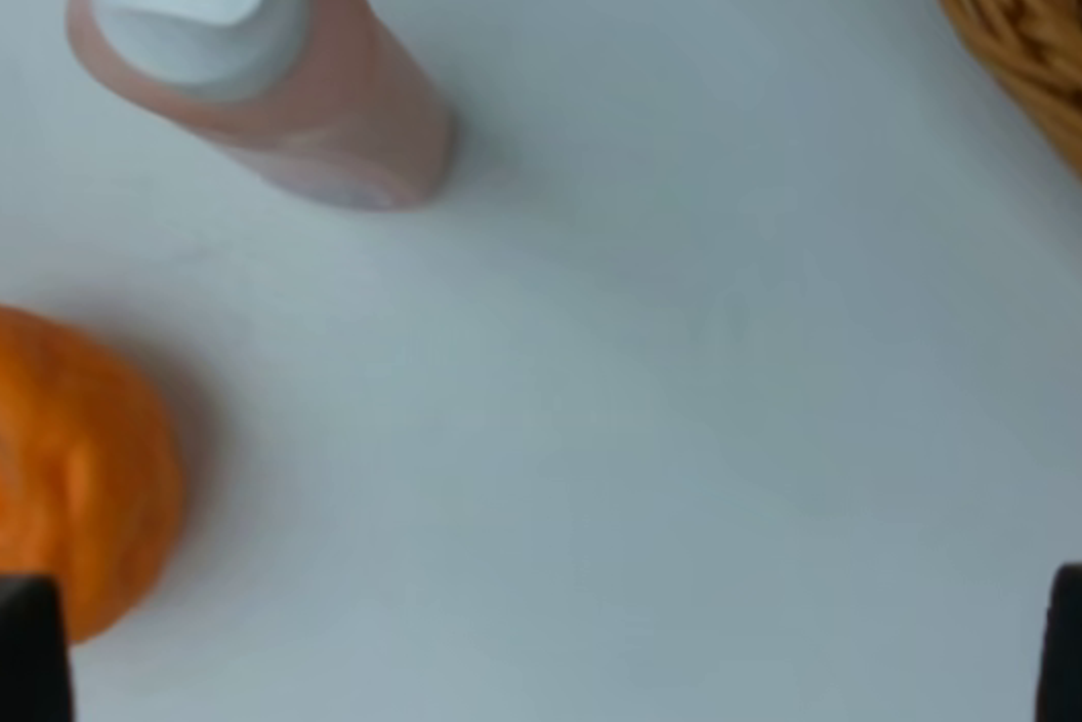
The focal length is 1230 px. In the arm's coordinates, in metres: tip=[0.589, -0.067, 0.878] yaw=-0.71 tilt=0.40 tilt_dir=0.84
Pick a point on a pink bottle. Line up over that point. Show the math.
Pink bottle: at (257, 56)
Spot straight below the gripper: (535, 464)
Error right in the picture ≈ -0.039 m
Error up in the picture ≈ 0.065 m
Picture right, in the arm's axes = (cos(yaw), sin(yaw)) = (cos(-0.71), sin(-0.71)) = (0.758, -0.652)
Picture up, in the arm's axes = (-sin(yaw), cos(yaw)) = (0.652, 0.758)
Move = error right × picture right + error up × picture up = -0.039 × (0.758, -0.652) + 0.065 × (0.652, 0.758) = (0.013, 0.075) m
Goal = tip + move = (0.589, -0.067) + (0.013, 0.075) = (0.602, 0.008) m
Distance to move = √(0.013² + 0.075²) = 0.076 m
Lined up before moving (within 0.02 m)? 0.076 ≥ 0.02, so no
